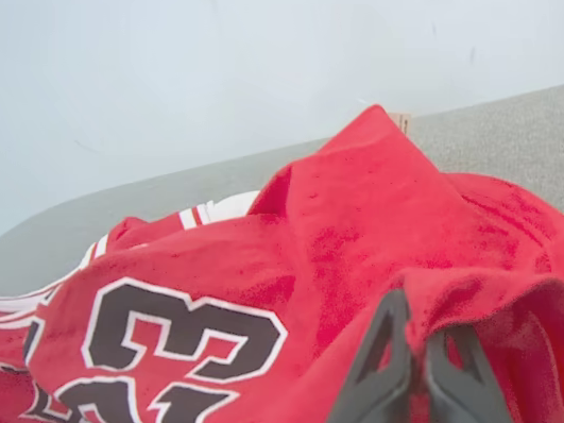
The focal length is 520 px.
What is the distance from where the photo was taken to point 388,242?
228mm

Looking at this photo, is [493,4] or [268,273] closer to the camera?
[268,273]

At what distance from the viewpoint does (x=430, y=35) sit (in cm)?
56.8

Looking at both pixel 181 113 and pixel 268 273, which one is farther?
pixel 181 113

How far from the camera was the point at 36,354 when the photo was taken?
24.8 centimetres

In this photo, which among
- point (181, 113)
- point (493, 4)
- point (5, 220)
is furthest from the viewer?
point (5, 220)

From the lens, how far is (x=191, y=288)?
0.248 meters

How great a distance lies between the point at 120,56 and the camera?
2.481 ft

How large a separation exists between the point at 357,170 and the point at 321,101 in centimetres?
41.8

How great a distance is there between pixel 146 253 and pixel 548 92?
29.9 centimetres

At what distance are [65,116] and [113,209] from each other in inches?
13.87

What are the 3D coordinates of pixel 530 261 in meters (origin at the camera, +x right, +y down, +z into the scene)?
(0.093, 0.018, 0.186)

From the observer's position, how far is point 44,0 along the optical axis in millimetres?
762

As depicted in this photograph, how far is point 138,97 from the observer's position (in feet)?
2.542

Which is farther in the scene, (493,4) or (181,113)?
(181,113)

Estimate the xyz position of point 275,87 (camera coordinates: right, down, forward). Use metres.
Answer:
(-0.003, -0.146, 0.682)

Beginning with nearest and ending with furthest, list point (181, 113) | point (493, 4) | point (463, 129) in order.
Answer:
point (463, 129), point (493, 4), point (181, 113)

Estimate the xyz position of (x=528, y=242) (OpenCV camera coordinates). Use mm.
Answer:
(98, 11, 199)

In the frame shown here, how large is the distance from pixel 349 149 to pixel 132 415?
0.152 metres

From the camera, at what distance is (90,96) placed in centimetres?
80.7

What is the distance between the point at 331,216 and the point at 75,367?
12.3 centimetres

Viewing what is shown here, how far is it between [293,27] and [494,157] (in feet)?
1.267

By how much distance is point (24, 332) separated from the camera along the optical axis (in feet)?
0.914
